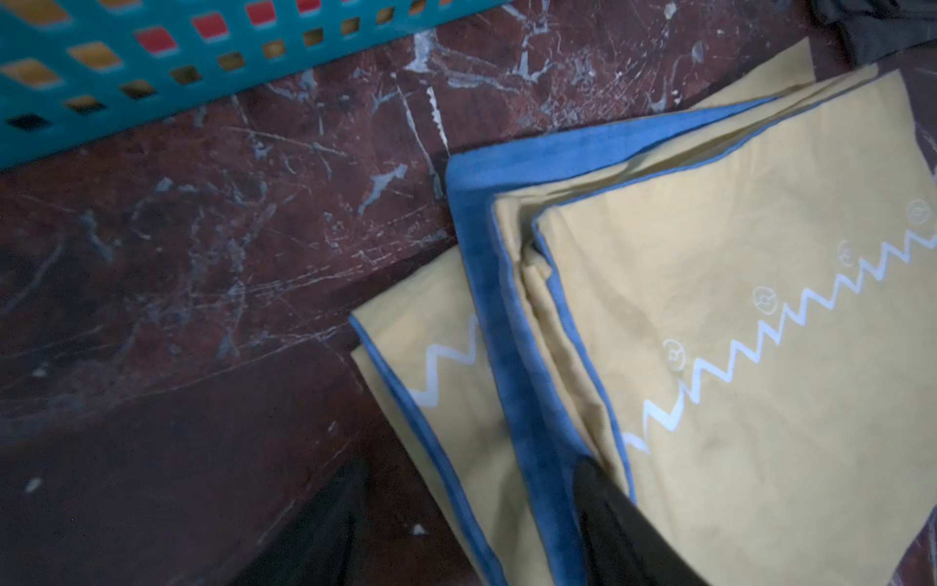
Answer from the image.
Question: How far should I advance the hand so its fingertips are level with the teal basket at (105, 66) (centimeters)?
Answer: The teal basket at (105, 66): 1.7 centimeters.

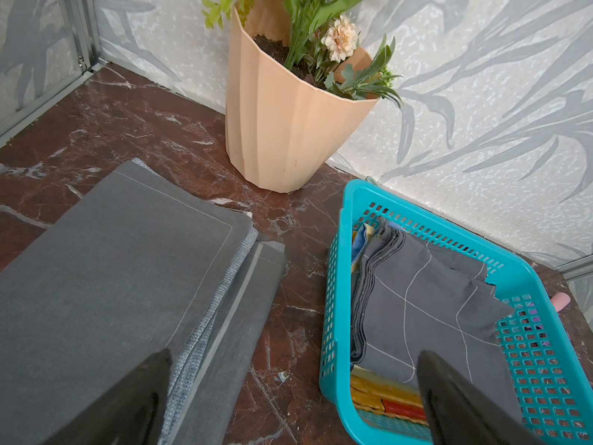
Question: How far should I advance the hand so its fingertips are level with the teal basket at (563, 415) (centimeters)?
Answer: The teal basket at (563, 415): 11.3 centimeters.

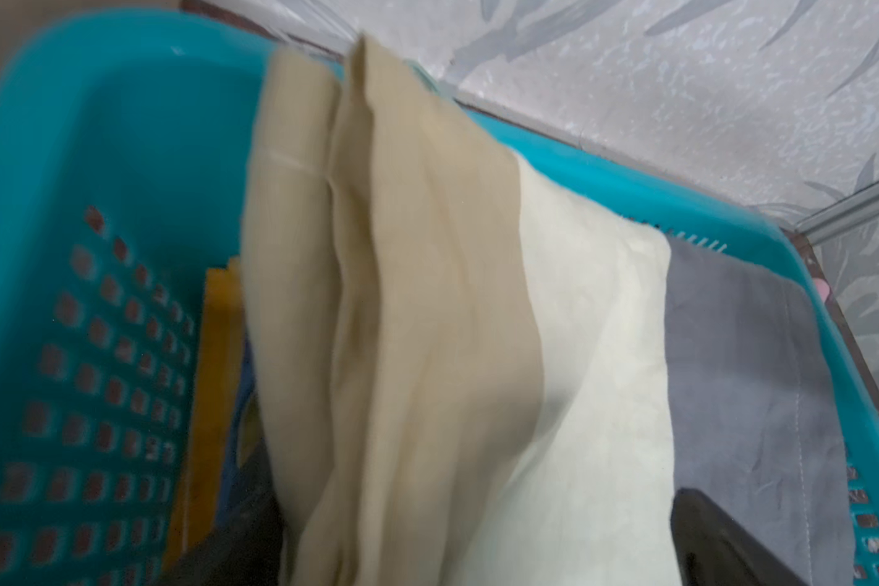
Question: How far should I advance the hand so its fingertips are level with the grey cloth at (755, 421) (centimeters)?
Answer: The grey cloth at (755, 421): 8.0 centimeters.

